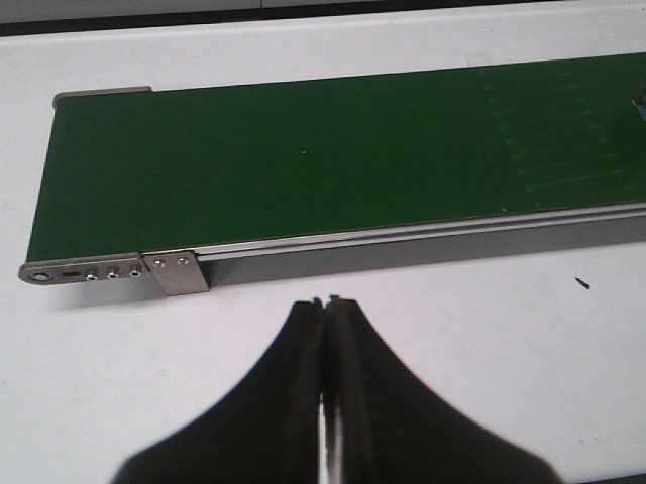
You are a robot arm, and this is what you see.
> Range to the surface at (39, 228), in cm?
34.5 cm.
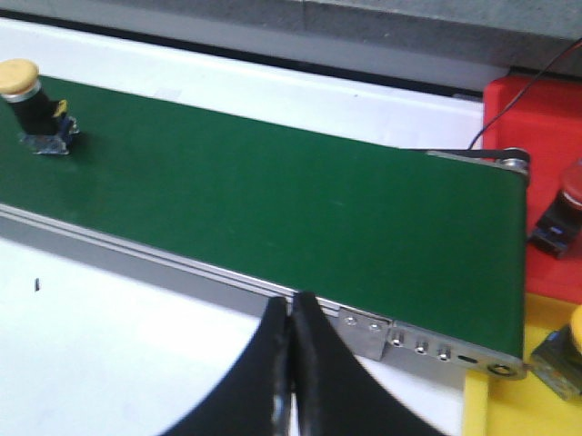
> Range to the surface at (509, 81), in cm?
46.5 cm.
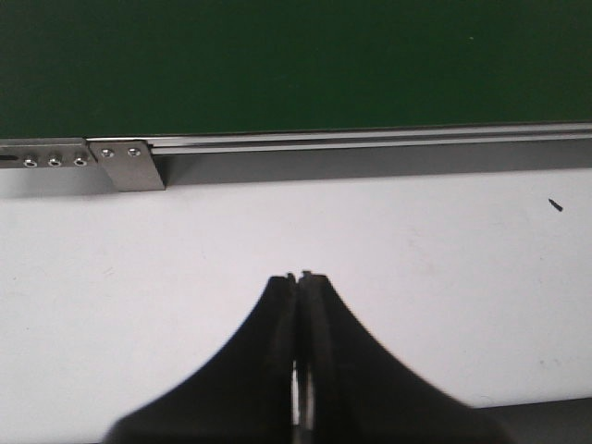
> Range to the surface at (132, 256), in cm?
32.0 cm.
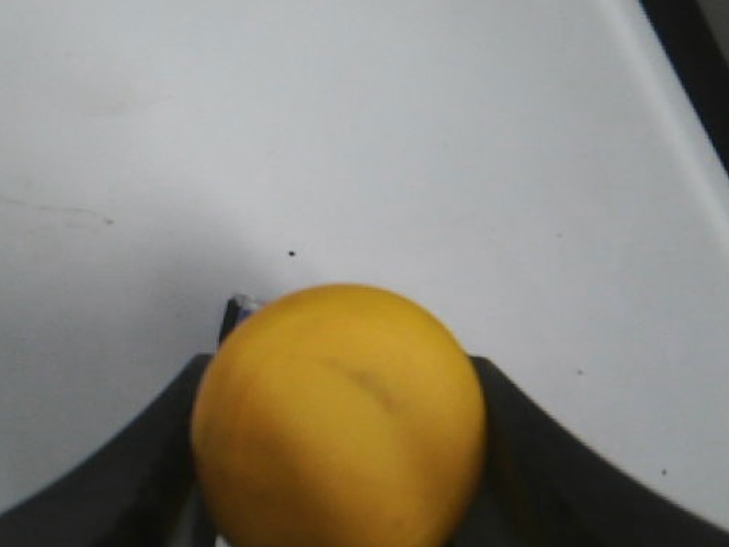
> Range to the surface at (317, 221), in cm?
18.1 cm.
